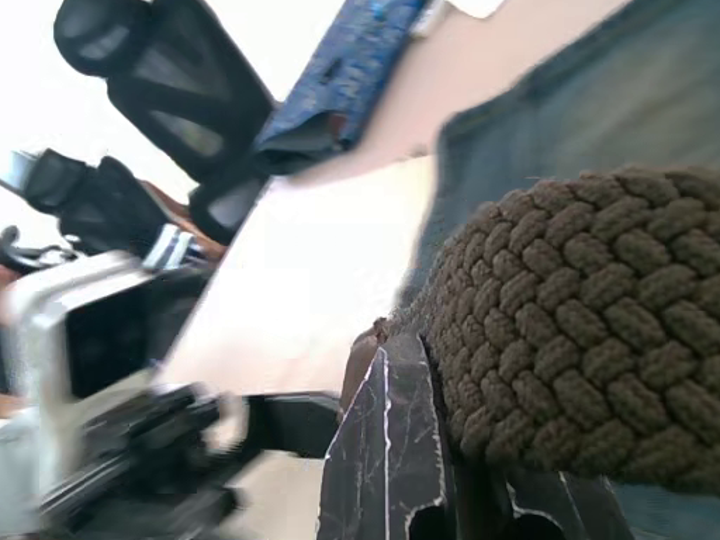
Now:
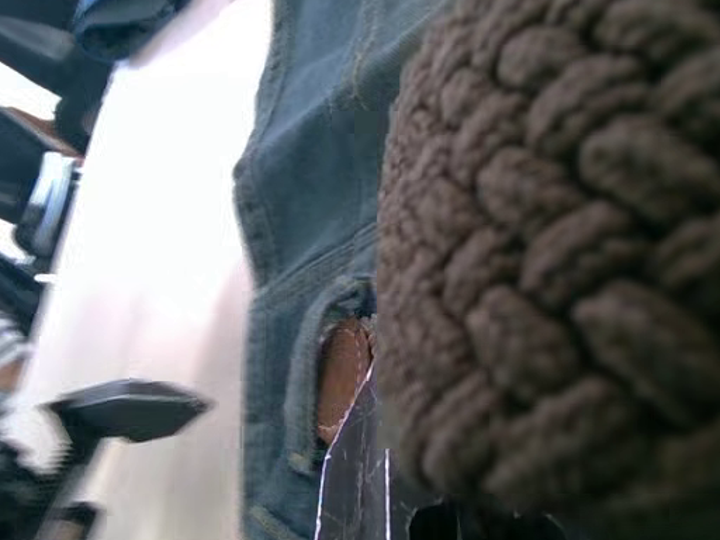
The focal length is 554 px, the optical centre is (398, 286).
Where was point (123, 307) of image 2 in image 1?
[253, 369]
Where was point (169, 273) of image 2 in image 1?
[308, 350]
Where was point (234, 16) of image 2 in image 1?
[397, 171]
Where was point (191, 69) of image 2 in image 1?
[350, 199]
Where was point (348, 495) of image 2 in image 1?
on the gripper
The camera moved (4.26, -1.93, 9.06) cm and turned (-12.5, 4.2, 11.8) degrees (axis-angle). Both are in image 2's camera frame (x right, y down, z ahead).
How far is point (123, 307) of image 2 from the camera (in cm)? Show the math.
Match in image 1: (253, 369)
Lens distortion: small
Corrected for the turn = (253, 369) rotated by (12.5, -4.2, -11.8) degrees = (219, 281)
Shift in x = 219 − 123 = 96 px
Pixels from centre = 219 − 398 = -179 px
Depth = (focal length × move right − pixels from centre × move ahead) / shift = (554 × 4.26 − (-179) × 9.06) / 96 = (2360.04 − (-1621.74)) / 96 = 3981.78 / 96 = 41.5 cm
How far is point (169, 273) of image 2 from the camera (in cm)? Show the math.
Match in image 1: (308, 350)
Lens distortion: small
Corrected for the turn = (308, 350) rotated by (12.5, -4.2, -11.8) degrees = (269, 251)
Shift in x = 269 − 169 = 100 px
Pixels from centre = 269 − 398 = -129 px
Depth = (focal length × move right − pixels from centre × move ahead) / shift = (554 × 4.26 − (-129) × 9.06) / 100 = (2360.04 − (-1168.74)) / 100 = 3528.78 / 100 = 35.3 cm
